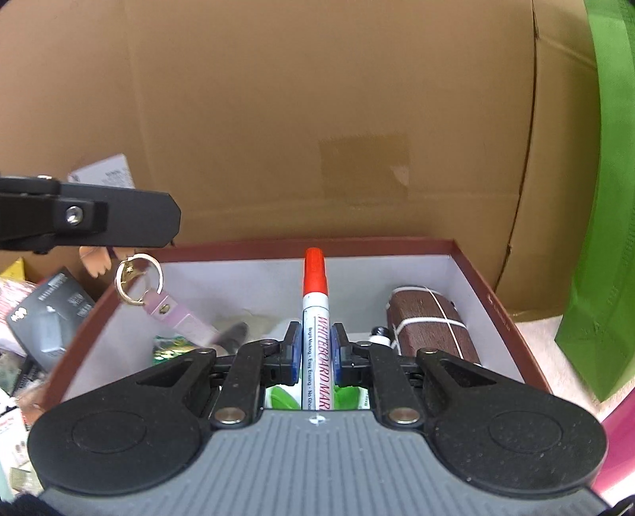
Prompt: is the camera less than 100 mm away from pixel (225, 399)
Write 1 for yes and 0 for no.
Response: 1

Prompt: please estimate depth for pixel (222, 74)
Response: 167 mm

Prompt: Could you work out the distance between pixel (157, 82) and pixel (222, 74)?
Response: 51 mm

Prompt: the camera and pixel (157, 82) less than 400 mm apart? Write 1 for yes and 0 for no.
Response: 1

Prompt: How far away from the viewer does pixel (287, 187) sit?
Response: 222 mm

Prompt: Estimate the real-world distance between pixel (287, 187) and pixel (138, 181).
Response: 127 mm

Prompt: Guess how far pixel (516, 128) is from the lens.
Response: 197 mm

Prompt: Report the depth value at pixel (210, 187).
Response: 216 mm

